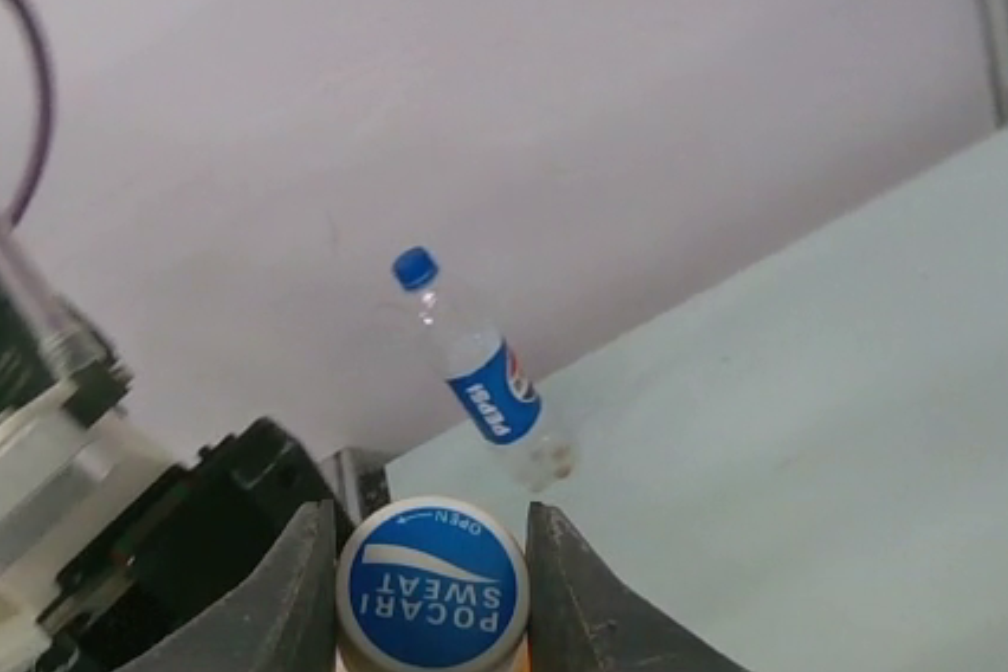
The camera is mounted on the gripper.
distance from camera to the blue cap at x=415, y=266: 676 mm.
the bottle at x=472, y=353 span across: 55 mm.
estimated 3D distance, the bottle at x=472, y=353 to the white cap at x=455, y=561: 596 mm.
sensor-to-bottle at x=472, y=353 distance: 705 mm.
